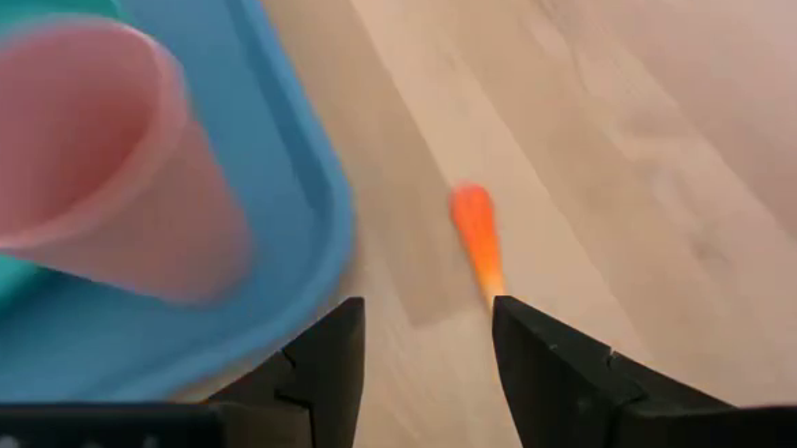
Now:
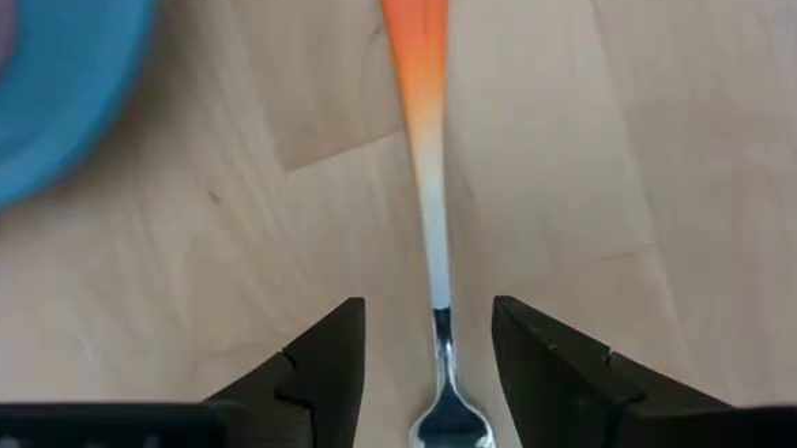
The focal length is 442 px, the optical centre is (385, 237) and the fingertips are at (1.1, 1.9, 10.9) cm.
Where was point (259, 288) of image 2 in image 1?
[399, 410]
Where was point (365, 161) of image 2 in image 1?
[463, 325]
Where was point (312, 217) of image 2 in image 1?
[433, 359]
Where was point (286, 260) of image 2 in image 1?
[418, 389]
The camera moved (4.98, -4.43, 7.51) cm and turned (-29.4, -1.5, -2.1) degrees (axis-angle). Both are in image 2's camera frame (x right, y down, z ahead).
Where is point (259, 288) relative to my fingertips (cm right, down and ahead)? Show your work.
In image 1: (399, 410)
Lens distortion: small
Corrected for the turn = (399, 410) rotated by (29.4, 1.5, 2.1) degrees = (408, 175)
Disparity in x = 408 - 259 = 149 px
Pixels from centre = 408 - 385 = 23 px
Depth = (focal length * move right - pixels from centre * move ahead) / disparity = (442 * 4.98 - 23 * 7.51) / 149 = (2201.16 - 172.73) / 149 = 2028.43 / 149 = 13.6 cm
Right of the camera = (x - centre x) * depth / focal length = (259 - 385) * 13.6 / 442 = -3.9 cm
Down from the camera = (y - centre y) * depth / focal length = (288 - 237) * 13.6 / 442 = 1.6 cm
From the fingertips = (right, down, depth) - fingertips = (-3.9, 1.6, 13.6) - (1.1, 1.9, 10.9) = (-5.0, -0.3, 2.7) cm
Would closing now pinch that exact spot? no
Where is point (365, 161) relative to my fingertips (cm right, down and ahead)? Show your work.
In image 1: (463, 325)
Lens distortion: small
Corrected for the turn = (463, 325) rotated by (29.4, 1.5, 2.1) degrees = (479, 95)
Disparity in x = 479 - 365 = 114 px
Pixels from centre = 479 - 385 = 94 px
Depth = (focal length * move right - pixels from centre * move ahead) / disparity = (442 * 4.98 - 94 * 7.51) / 114 = (2201.16 - 705.94) / 114 = 1495.22 / 114 = 13.1 cm
Right of the camera = (x - centre x) * depth / focal length = (365 - 385) * 13.1 / 442 = -0.6 cm
Down from the camera = (y - centre y) * depth / focal length = (161 - 237) * 13.1 / 442 = -2.3 cm
From the fingertips = (right, down, depth) - fingertips = (-0.6, -2.3, 13.1) - (1.1, 1.9, 10.9) = (-1.7, -4.2, 2.2) cm
Would closing now pinch that exact spot? no
